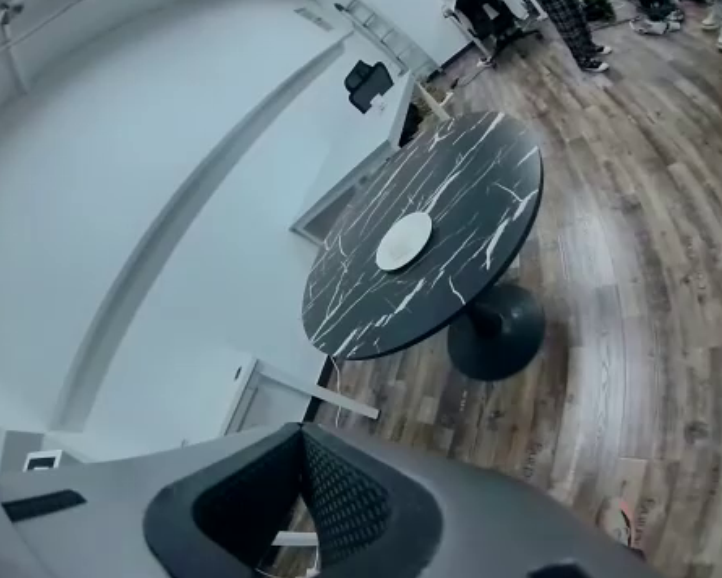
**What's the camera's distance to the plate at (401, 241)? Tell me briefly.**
It's about 565 millimeters away.

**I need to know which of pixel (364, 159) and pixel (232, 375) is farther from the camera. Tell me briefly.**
Pixel (364, 159) is deeper.

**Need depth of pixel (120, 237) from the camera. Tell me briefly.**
Close to 935 millimeters.

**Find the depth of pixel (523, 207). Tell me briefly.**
Roughly 360 millimeters.

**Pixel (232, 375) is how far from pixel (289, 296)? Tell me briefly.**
Close to 770 millimeters.

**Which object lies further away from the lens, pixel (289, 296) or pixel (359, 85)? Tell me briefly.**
Pixel (359, 85) sits farther back.

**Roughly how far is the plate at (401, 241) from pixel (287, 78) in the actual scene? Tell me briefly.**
2397 millimeters or so.

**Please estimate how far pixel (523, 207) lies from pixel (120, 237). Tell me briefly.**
~1659 millimeters

